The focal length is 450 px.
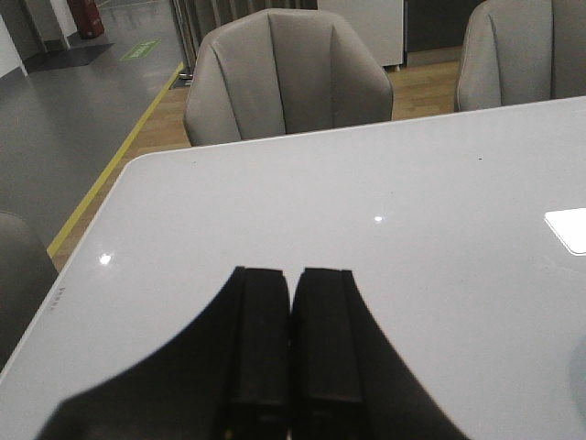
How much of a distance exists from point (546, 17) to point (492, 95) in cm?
20.9

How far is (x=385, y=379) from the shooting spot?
7.6 cm

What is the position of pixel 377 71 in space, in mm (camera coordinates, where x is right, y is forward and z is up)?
(194, 1040, 297)

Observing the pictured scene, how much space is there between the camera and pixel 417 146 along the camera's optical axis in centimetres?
77.7

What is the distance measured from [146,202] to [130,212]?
31mm

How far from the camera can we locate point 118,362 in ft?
1.562

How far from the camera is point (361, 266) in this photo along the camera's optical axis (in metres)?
0.547

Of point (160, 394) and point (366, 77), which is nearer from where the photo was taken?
point (160, 394)

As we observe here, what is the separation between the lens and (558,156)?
692 millimetres

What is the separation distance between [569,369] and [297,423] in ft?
1.389

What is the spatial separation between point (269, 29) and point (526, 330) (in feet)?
2.955

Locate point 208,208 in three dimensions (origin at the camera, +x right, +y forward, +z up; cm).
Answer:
(-13.3, 70.1, -1.4)

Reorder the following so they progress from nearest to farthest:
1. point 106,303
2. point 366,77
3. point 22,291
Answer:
point 106,303, point 22,291, point 366,77

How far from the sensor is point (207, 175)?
0.790 meters

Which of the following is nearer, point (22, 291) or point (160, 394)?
point (160, 394)

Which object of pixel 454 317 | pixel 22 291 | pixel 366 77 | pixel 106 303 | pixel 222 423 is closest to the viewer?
pixel 222 423

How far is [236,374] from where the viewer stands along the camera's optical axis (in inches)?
3.02

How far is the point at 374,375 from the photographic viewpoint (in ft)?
0.253

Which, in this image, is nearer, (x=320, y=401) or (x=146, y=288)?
(x=320, y=401)

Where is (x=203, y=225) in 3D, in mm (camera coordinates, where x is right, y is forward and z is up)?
(-133, 663, -39)

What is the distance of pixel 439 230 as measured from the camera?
1.914ft

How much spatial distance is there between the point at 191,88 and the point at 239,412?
3.403 ft

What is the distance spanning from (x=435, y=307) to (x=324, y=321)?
1.386 feet
